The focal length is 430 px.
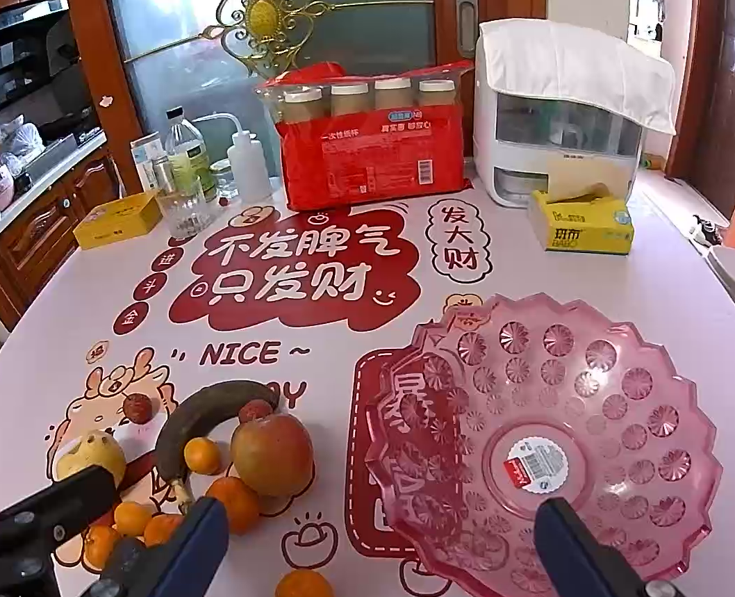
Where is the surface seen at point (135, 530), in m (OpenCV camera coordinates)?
(-0.198, 0.181, 0.275)

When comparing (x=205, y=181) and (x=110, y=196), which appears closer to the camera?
(x=205, y=181)

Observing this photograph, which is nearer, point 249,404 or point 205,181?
point 249,404

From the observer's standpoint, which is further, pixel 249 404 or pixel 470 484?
pixel 249 404

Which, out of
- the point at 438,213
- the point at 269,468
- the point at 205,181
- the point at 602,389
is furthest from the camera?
the point at 205,181

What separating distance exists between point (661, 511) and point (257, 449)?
30.5 cm

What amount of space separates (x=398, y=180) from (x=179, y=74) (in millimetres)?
505

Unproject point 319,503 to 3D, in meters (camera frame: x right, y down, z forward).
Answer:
(-0.039, 0.161, 0.306)

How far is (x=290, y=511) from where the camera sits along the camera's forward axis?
30.2 cm

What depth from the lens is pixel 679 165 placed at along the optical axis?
249.5 cm

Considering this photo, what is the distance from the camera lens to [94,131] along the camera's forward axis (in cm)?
176.0

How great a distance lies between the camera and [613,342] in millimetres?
337

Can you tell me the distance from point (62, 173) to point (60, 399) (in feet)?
4.926

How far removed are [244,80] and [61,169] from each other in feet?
4.121

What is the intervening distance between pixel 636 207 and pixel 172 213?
80.0cm

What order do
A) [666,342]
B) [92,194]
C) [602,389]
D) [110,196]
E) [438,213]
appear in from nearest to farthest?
[602,389] < [666,342] < [438,213] < [92,194] < [110,196]

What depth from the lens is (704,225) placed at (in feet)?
6.012

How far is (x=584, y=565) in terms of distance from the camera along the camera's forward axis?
0.073 m

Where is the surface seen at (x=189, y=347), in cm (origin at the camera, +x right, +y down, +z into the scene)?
(-20.8, 5.0, 46.2)

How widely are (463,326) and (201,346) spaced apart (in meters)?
0.294

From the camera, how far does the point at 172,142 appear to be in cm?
69.5

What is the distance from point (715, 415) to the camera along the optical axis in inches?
12.59

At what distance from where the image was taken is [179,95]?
0.740m
